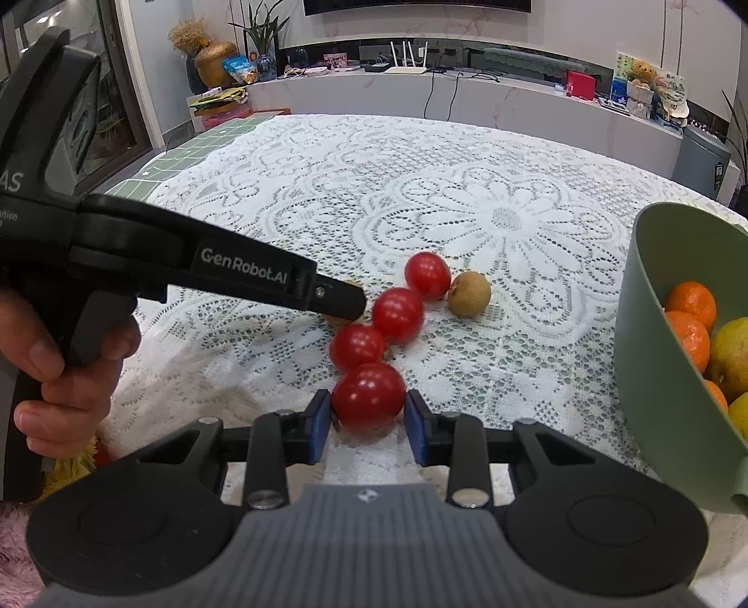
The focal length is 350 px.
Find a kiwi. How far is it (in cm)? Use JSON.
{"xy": [470, 294], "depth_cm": 19.8}
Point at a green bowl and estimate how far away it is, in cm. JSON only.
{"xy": [655, 327], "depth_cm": 10.0}
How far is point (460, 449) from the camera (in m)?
0.078
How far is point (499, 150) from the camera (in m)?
0.397
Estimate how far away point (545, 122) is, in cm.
127.0
